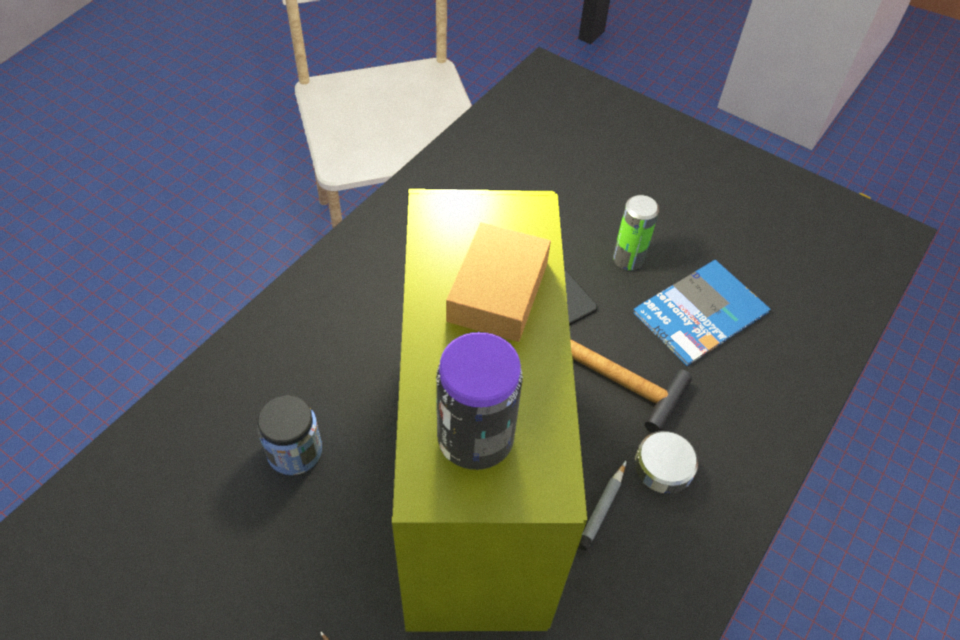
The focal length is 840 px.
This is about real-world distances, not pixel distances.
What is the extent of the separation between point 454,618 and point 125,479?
0.508m

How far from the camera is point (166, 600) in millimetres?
1086

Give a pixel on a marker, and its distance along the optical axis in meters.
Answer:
(601, 510), 1.162 meters

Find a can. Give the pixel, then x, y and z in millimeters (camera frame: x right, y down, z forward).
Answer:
(635, 232), at (250, -141, 1357)

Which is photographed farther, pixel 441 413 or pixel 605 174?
pixel 605 174

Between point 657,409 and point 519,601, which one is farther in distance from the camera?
point 657,409

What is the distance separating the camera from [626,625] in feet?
3.566

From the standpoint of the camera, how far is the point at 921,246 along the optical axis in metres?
1.494

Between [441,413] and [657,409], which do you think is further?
[657,409]

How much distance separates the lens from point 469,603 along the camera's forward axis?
98.6cm

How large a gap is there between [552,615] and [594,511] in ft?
0.574

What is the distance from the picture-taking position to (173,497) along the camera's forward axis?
3.834ft

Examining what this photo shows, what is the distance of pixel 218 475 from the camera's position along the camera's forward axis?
3.905 ft

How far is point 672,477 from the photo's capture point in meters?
1.174

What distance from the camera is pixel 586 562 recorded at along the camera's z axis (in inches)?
44.66

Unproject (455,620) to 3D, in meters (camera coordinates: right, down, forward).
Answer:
(-0.030, 0.369, 1.039)

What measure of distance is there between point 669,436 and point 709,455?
7.5 cm

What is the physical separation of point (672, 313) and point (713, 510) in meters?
0.337

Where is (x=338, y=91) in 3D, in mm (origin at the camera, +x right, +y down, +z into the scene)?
(-376, -607, 2245)
